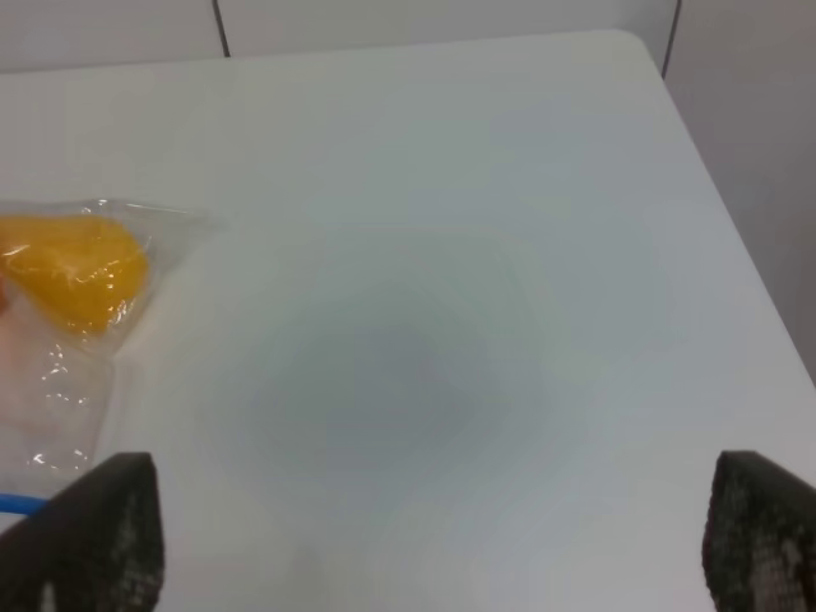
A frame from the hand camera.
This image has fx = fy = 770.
Input: Is the pear at (70, 268) on the left or right of the gripper as seen in the photo?
Output: left
Input: How much reach is still needed along the approach axis to get level with the pear at (70, 268)? (Unit: mm) Digits only.
Output: 355
